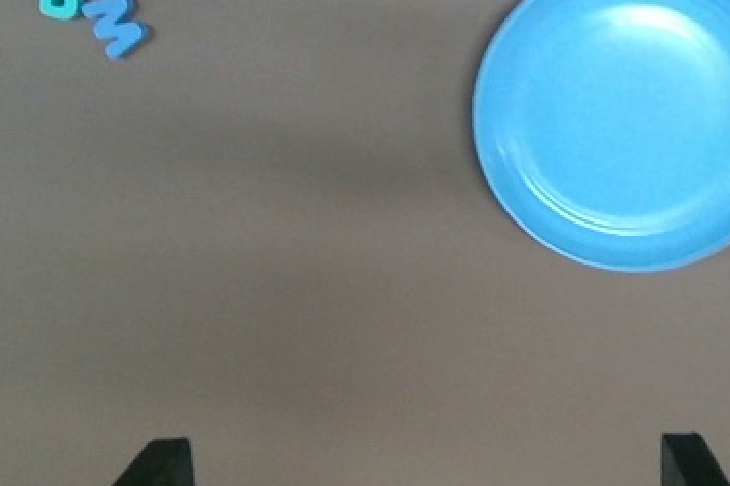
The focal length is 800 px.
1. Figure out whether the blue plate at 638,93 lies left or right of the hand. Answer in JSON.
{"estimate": "right"}
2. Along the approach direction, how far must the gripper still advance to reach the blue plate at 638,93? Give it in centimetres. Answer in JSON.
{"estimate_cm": 34.0}
